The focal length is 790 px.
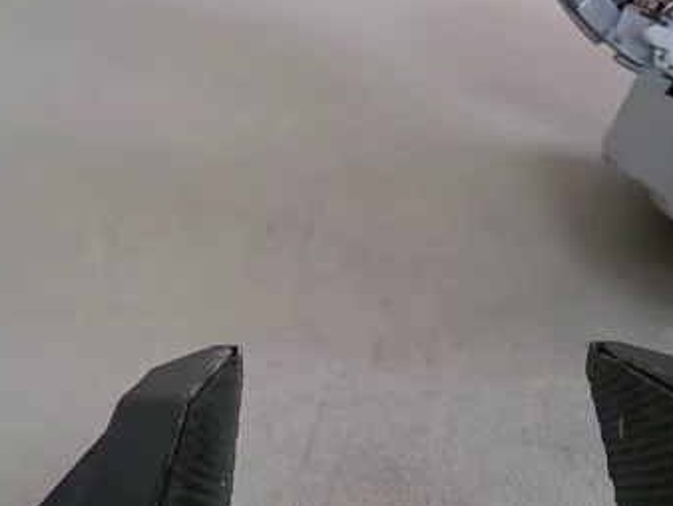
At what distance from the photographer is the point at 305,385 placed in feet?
0.578

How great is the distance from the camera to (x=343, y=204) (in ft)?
0.762

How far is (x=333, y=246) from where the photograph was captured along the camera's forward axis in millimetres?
217

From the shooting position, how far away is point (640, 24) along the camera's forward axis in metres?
0.245

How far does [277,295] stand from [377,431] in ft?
0.150

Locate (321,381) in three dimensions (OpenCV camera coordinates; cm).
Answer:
(-0.3, 3.0, 17.8)

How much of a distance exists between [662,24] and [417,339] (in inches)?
5.18

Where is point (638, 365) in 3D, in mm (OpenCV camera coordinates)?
(34, 13, 88)

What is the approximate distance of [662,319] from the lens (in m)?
0.214

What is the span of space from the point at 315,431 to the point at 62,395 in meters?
0.054

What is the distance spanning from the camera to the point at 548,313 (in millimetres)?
209

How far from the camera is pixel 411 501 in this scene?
0.158 m

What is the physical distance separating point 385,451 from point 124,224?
0.094 meters

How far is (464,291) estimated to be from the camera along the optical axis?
0.693 feet

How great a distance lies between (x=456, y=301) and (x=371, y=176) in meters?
0.057

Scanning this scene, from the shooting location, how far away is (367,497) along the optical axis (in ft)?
0.514

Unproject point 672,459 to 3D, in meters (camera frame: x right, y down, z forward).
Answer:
(0.034, 0.021, 0.078)

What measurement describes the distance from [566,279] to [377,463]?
0.089m
